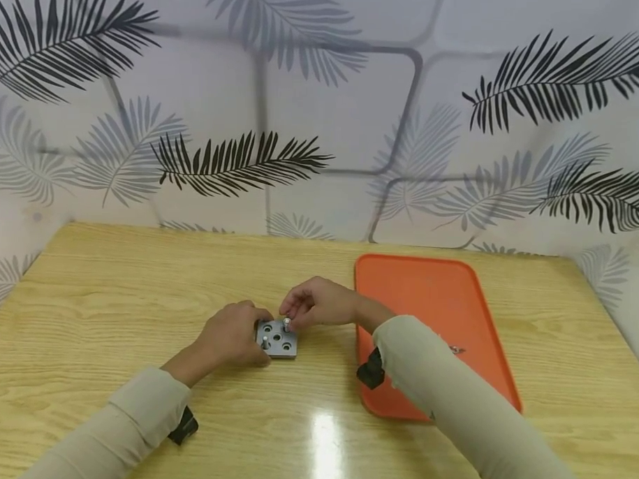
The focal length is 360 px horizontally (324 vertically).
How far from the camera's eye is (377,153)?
0.529 metres

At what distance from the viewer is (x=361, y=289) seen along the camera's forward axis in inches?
24.56

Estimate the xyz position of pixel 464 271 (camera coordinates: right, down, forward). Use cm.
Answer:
(26.0, 6.3, 65.4)

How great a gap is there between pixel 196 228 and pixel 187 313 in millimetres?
197

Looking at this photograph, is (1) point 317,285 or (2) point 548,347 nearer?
(1) point 317,285

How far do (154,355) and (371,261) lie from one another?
390 millimetres

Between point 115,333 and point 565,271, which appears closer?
point 115,333

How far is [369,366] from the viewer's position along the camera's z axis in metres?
0.429

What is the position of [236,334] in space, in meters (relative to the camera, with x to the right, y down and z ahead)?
(-0.102, 0.129, 0.441)

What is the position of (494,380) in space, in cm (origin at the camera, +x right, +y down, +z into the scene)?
(24.9, 22.3, 52.1)

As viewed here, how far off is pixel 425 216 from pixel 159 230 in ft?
1.642

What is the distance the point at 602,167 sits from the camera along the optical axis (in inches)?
20.94

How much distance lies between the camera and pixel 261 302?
1.919 ft

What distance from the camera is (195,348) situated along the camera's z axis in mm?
417

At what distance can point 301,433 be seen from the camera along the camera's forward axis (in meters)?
0.462

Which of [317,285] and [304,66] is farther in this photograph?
[317,285]

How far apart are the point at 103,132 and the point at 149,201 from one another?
0.472ft

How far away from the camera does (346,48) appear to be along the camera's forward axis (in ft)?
1.344

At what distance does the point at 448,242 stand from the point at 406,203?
14.5 centimetres

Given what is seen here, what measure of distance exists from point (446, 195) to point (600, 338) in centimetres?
35.9

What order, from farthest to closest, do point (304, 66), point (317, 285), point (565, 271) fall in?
1. point (565, 271)
2. point (317, 285)
3. point (304, 66)

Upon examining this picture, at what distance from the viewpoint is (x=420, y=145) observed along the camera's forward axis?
0.515 meters

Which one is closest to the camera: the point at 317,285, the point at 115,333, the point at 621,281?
the point at 317,285
